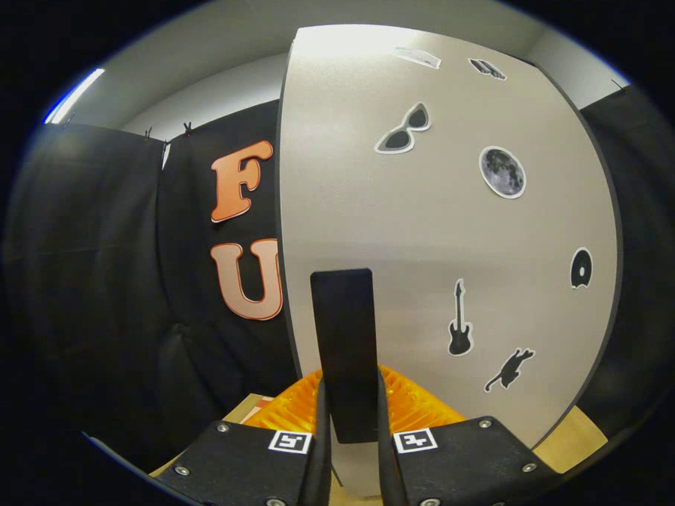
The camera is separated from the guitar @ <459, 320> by 14 centimetres.
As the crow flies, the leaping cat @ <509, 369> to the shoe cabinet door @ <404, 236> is 15 centimetres.
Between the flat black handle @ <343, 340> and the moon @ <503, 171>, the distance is 17 centimetres.
